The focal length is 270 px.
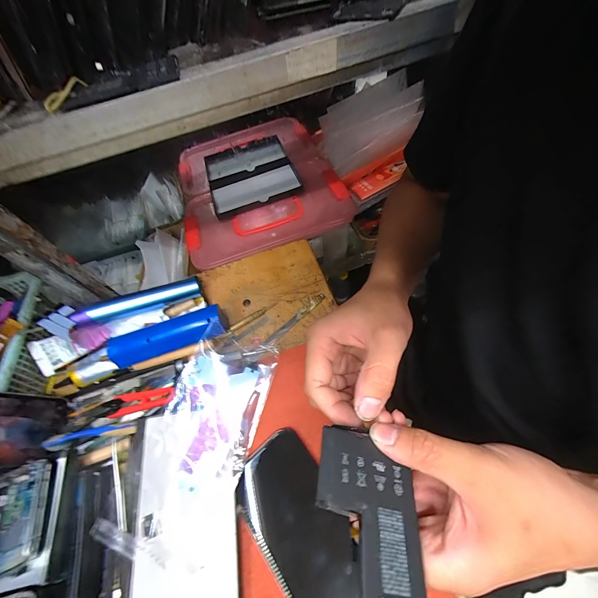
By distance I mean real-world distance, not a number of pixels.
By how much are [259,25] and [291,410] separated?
1.249ft

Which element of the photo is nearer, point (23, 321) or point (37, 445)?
point (37, 445)

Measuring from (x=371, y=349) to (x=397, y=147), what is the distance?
484mm

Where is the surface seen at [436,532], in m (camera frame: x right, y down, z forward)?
(0.079, 0.135, 0.155)

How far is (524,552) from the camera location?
136 millimetres

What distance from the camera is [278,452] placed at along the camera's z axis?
26.6cm

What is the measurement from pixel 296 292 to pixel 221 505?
248mm

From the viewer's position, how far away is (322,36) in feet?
0.778

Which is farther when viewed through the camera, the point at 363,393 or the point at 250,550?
the point at 250,550

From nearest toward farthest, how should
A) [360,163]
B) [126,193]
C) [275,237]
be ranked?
[275,237]
[360,163]
[126,193]

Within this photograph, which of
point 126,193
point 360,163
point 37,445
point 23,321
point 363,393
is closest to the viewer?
point 363,393

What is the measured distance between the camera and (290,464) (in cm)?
26.1

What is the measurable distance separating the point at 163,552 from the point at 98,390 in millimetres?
200

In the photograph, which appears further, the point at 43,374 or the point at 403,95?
the point at 403,95

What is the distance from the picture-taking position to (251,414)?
0.266 meters

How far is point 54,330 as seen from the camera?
314 mm

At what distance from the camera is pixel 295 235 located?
0.470 metres

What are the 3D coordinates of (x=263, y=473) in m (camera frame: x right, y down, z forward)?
(-0.034, 0.166, 0.255)

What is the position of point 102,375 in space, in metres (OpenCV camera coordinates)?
(-0.241, 0.093, 0.327)

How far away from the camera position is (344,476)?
0.523 ft

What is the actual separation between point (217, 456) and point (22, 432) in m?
0.206

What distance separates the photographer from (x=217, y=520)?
237mm

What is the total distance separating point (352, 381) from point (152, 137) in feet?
0.992
